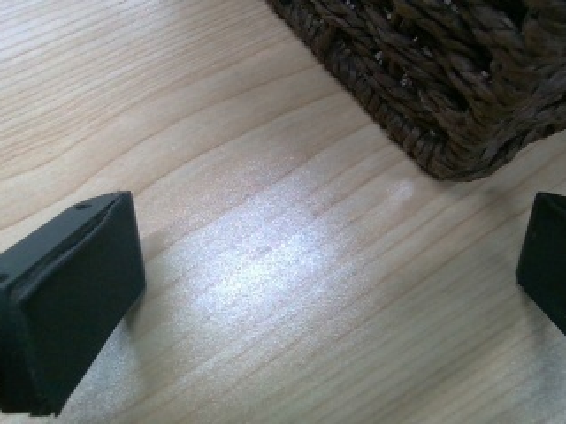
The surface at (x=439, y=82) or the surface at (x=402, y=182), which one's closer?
surface at (x=439, y=82)
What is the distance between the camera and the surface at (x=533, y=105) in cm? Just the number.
7.6
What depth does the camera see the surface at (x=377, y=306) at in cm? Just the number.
9.4
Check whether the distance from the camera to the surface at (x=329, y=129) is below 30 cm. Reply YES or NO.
YES
